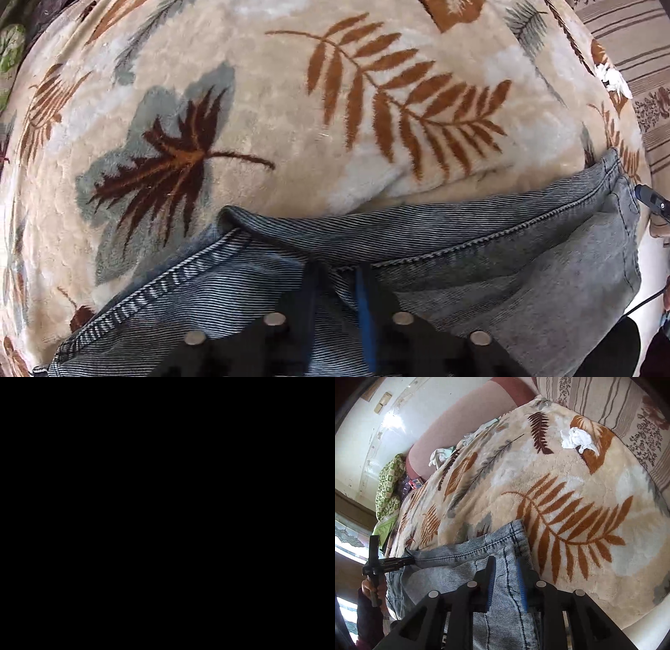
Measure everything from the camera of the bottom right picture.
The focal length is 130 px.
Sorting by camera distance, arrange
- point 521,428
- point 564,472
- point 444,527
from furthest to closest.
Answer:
point 521,428 → point 444,527 → point 564,472

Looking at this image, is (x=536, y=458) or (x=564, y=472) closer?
(x=564, y=472)

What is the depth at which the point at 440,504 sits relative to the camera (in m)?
0.354

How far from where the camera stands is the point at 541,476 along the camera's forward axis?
189 millimetres

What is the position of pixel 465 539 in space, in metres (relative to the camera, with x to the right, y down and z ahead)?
(-0.074, 0.026, 0.230)

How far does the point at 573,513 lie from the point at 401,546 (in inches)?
26.60

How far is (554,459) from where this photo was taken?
0.186 meters

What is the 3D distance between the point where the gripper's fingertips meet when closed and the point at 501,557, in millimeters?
26

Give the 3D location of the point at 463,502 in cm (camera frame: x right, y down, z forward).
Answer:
(-8.9, -5.0, 26.6)

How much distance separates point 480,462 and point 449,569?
0.276 m

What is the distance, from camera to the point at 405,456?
58.3cm

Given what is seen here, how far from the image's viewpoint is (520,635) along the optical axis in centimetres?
10.1

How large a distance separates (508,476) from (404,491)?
81.6 cm

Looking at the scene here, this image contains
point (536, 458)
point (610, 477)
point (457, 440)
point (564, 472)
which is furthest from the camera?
point (457, 440)

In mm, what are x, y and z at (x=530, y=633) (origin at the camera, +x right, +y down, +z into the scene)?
(27, 114, 98)

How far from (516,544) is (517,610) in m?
0.080

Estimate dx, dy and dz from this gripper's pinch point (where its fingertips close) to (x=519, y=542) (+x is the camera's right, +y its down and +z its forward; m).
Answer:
(0.017, -0.015, 0.031)

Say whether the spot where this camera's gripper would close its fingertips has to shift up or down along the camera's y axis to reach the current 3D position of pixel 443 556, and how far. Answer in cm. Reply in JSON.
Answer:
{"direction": "down", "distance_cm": 2.5}

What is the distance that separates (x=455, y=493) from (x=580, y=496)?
0.871ft

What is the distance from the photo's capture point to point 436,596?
0.196 ft

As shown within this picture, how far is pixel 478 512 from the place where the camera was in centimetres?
24.2

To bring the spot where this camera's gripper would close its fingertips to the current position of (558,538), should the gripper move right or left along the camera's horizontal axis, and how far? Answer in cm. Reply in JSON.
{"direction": "right", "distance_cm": 6.3}

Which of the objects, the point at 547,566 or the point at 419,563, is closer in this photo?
the point at 547,566

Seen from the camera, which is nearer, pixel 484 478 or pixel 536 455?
pixel 536 455

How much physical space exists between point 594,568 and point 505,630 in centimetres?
12.2

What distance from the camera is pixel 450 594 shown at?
0.067 m

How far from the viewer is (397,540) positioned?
0.520 meters
